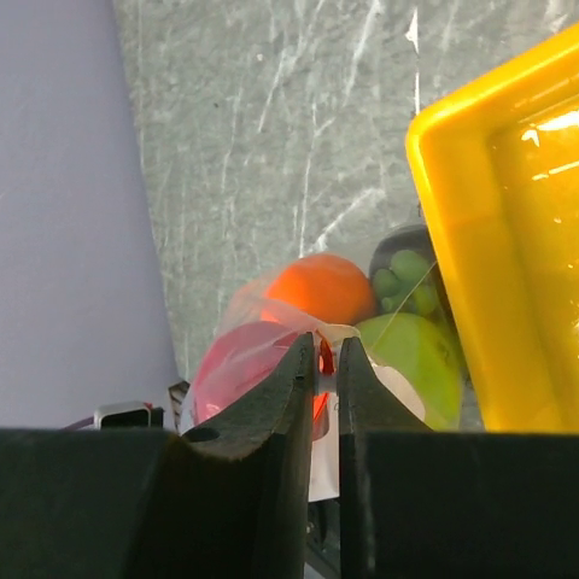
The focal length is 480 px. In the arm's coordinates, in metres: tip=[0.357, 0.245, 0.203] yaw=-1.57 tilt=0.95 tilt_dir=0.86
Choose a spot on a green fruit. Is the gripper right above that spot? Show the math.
Green fruit: pixel (407, 343)
Spot straight below the gripper: (578, 251)
Offset right in the picture ~ -0.048 m
Offset up in the picture ~ -0.045 m
Picture right, in the arm's axes = (cos(yaw), sin(yaw)) = (cos(-1.57), sin(-1.57)) = (0.001, -1.000)
Picture up, in the arm's axes = (-sin(yaw), cos(yaw)) = (1.000, 0.001)
Move = offset right * picture right + offset up * picture up = -0.048 * (0.001, -1.000) + (-0.045) * (1.000, 0.001) = (-0.045, 0.048) m
Goal = tip + move = (0.357, 0.245) + (-0.045, 0.048) = (0.312, 0.293) m
Length of the move = sqrt((-0.045)**2 + 0.048**2) = 0.066 m
Lined up (within 0.02 m)? 0.066 >= 0.02, so no
